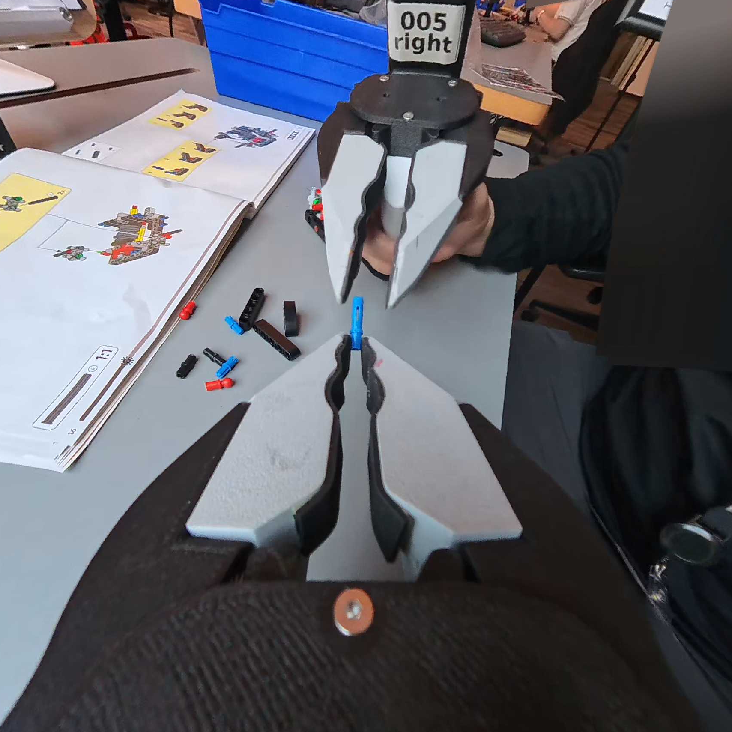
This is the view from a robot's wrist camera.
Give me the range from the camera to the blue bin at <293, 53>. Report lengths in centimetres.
47.6 centimeters
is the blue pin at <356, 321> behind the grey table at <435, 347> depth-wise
No
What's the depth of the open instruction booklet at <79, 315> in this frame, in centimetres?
20.9 centimeters
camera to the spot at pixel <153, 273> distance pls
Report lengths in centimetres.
23.9 centimeters
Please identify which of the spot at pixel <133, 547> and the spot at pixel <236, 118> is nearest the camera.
The spot at pixel <133, 547>
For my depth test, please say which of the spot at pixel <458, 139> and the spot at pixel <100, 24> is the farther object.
The spot at pixel <100, 24>
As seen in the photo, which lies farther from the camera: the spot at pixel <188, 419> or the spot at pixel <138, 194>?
The spot at pixel <138, 194>
